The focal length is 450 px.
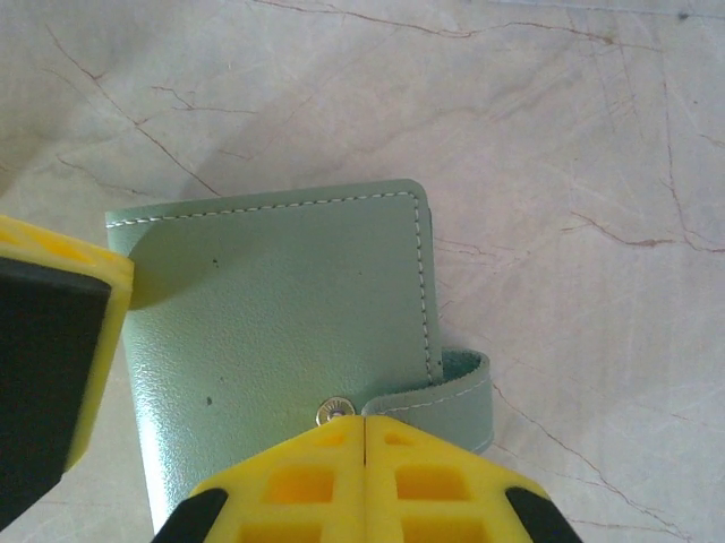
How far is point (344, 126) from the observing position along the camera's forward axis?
0.114 meters

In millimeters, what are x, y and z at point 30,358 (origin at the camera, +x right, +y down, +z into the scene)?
(-42, 11, 57)

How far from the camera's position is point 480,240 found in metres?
0.119

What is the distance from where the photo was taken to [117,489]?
12.3 centimetres

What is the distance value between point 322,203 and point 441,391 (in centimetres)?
5.0

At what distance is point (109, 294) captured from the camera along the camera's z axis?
0.215ft

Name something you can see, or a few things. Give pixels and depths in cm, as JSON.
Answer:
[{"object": "green wallet", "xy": [284, 307], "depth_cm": 9.9}]

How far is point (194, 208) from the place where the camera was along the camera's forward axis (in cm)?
9.7

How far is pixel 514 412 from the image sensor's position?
0.125m

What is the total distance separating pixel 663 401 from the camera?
126 mm

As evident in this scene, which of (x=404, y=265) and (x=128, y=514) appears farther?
(x=128, y=514)

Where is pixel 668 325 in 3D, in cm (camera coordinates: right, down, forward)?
(8.7, 1.5, 12.3)

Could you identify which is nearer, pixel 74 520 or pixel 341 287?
pixel 341 287

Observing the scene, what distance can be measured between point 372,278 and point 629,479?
0.328ft

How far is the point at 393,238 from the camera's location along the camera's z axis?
0.101 meters

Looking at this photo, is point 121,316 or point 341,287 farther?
point 341,287

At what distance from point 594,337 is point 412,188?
6.9 cm

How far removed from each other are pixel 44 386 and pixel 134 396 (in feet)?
0.158
